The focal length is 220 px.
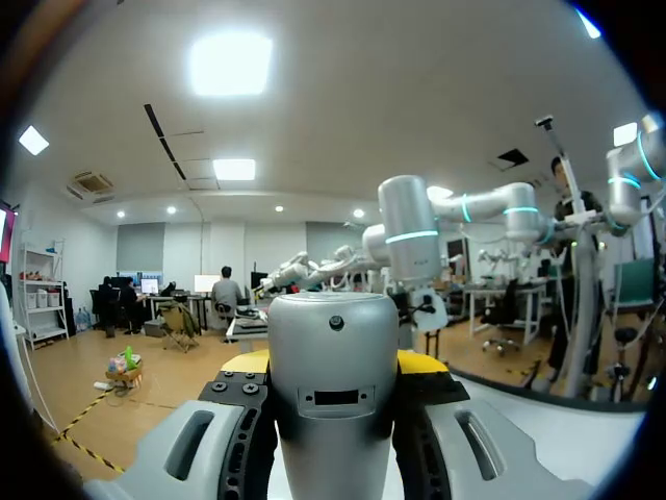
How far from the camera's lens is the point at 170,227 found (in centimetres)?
407.7

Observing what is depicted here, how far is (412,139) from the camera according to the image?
2.301 meters

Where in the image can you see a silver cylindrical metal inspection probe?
(334, 418)

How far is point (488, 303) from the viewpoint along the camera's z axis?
3.120m

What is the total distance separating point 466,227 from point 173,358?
6.636 m

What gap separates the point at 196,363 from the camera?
2.184m

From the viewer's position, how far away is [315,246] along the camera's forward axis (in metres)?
5.101

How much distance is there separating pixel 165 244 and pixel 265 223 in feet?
8.379

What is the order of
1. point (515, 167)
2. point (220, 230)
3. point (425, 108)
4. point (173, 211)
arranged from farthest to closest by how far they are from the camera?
point (220, 230) → point (173, 211) → point (515, 167) → point (425, 108)

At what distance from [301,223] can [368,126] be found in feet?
10.764

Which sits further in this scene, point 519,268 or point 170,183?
point 170,183

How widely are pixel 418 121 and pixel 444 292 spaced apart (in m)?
3.231

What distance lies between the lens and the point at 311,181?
11.458ft

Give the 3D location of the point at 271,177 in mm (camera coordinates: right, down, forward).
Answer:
(-1059, -1260, 3199)

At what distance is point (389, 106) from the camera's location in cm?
175.5

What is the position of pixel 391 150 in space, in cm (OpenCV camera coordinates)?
(70.1, -140.8, 259.7)

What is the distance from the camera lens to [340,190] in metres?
3.867

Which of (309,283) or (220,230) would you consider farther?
(220,230)
